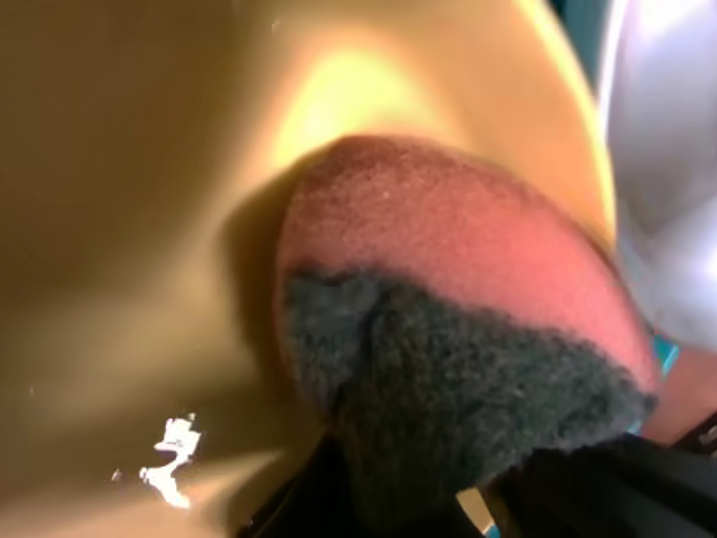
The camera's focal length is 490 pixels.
- How far away does the spot at (286,190) sit from the point where this was shot in cm? No need to be exact.
= 9
- What's the range from the camera to the sponge @ (457,254) in cm? No need to be exact.
= 8
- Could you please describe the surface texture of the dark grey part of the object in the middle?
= Rough and fuzzy
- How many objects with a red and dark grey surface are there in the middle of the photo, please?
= There is one object with a red and dark grey surface.
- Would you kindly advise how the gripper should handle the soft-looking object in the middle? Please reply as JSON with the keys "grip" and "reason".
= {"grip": "gentle but secure", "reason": "it looks soft and could deform if squeezed hard"}
- Depth reading at the spot at (393,201) in cm? No need to be exact.
= 8
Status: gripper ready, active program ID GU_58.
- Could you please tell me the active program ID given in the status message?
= The active program ID is GU_58.
